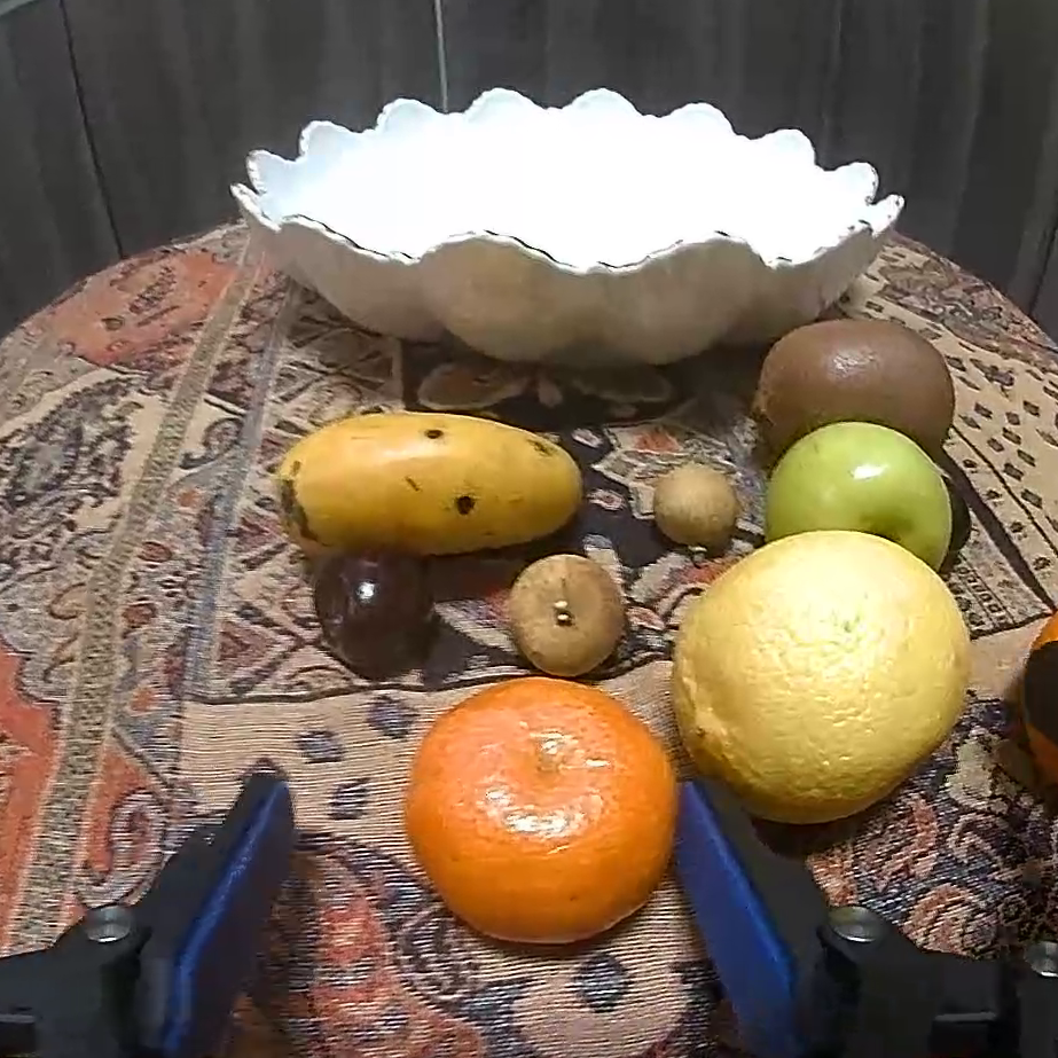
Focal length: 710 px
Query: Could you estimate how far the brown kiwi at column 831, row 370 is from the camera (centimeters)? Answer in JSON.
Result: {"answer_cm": 16.9}
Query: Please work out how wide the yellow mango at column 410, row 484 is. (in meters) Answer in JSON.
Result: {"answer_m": 0.032}
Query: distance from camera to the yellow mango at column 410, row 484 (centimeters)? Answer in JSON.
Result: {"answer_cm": 15.1}
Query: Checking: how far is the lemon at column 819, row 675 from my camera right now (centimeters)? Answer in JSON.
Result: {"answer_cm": 9.9}
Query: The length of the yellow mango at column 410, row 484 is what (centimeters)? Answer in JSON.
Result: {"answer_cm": 7.2}
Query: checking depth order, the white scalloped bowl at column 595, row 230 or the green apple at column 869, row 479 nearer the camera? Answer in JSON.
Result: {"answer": "green apple"}
